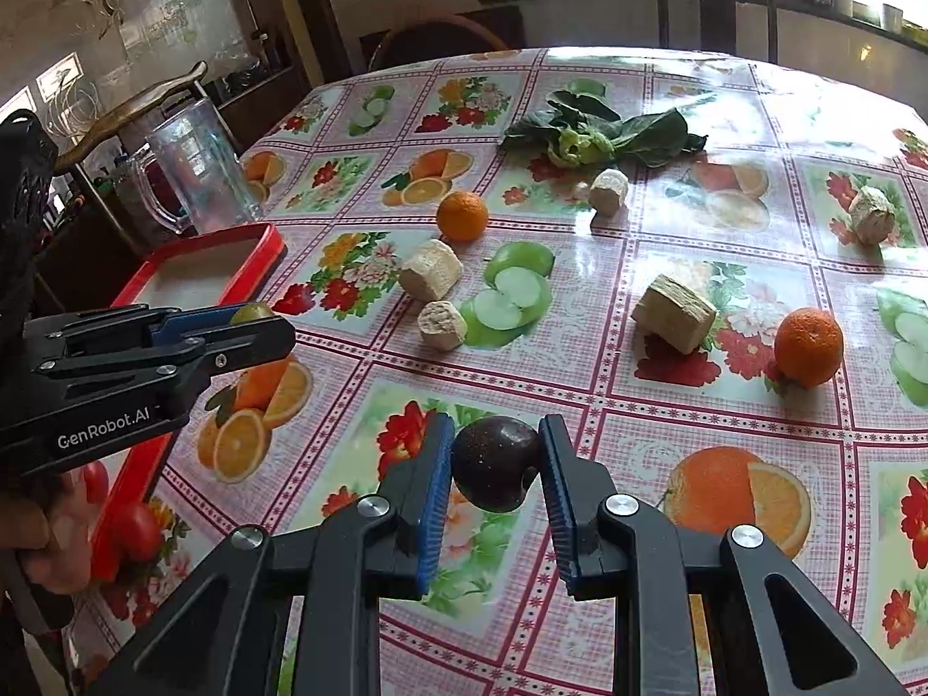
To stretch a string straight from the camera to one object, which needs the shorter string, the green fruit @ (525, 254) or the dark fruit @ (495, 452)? The dark fruit.
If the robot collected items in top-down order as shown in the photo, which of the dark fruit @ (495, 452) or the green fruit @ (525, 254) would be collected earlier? The green fruit.
